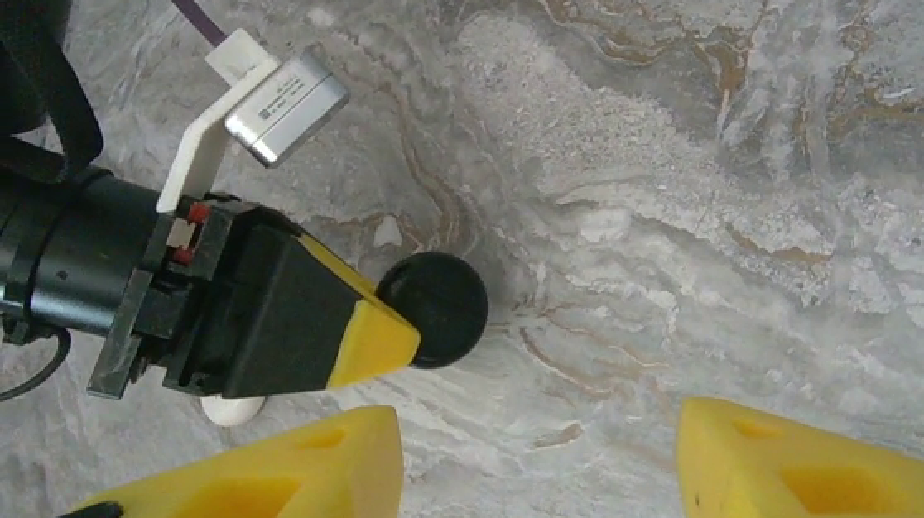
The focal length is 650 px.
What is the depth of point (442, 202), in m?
0.342
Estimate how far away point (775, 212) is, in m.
0.246
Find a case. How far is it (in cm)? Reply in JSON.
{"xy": [234, 412], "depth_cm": 37.1}
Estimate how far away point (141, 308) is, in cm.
20.7
